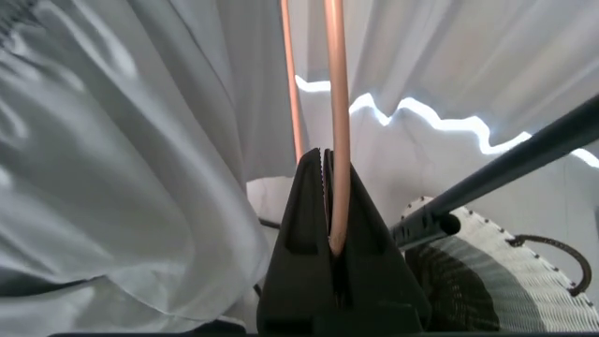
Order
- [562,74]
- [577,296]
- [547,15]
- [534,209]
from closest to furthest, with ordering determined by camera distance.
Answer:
[577,296] → [547,15] → [562,74] → [534,209]

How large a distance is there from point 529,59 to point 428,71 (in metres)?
0.297

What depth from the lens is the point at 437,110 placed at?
1.259 metres

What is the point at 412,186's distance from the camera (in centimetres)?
118.0

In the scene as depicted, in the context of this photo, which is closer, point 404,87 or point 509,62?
point 509,62

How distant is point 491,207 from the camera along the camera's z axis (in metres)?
1.161

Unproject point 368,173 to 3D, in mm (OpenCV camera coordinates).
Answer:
(279, 29, 1200)

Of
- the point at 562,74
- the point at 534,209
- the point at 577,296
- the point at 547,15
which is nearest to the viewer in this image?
the point at 577,296

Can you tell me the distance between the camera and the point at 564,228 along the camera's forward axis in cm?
113.3

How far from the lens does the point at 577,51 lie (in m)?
0.852

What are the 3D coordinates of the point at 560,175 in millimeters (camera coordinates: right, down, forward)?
(1063, 39, 1204)

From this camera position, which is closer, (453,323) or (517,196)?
(453,323)

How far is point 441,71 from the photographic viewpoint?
3.511 ft

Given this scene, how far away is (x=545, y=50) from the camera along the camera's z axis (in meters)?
0.872

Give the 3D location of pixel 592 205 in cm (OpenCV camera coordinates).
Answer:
(116.0, 15.6, 116.7)

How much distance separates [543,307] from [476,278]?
198 mm

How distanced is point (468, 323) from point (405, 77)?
848mm

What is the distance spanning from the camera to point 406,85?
1192 millimetres

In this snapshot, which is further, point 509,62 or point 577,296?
point 509,62

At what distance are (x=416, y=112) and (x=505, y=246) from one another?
0.755m

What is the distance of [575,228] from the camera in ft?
3.718

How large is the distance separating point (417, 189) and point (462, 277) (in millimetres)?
370

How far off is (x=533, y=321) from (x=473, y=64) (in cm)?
76.6
